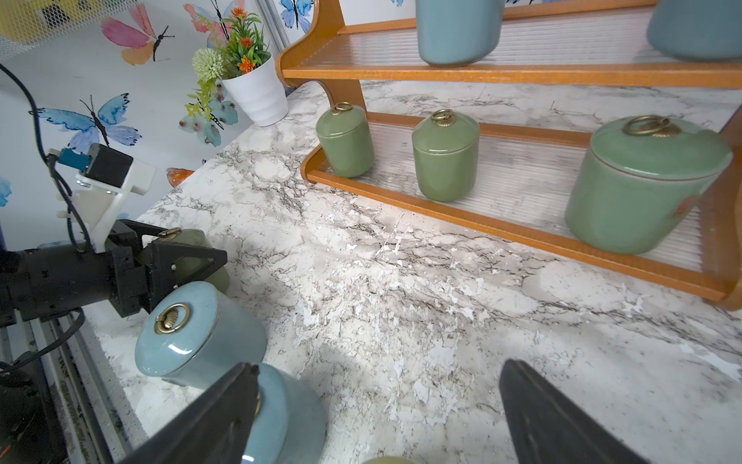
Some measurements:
* **hand-cam up/down offset from the gripper's centerline to the green tea canister near column 446, row 134 (centimetres; use signs: + is up):** +5.0
* **lateral move to align with the green tea canister near column 446, row 134 (centimetres; count right as positive):** +7.2
* **the green jar near column 344, row 132 lateral side vs the fingertips:** left
* **gripper advance to level with the green tea canister near column 446, row 134 (centimetres):** 22.8
* **the pale blue tea canister near column 202, row 334 camera distance (centimetres):** 21.8
* **the green jar near column 344, row 132 axial distance ahead of gripper (centimetres):** 30.2
* **side offset from the gripper to the pale blue tea canister near column 202, row 334 (centimetres; count right as positive):** -15.0
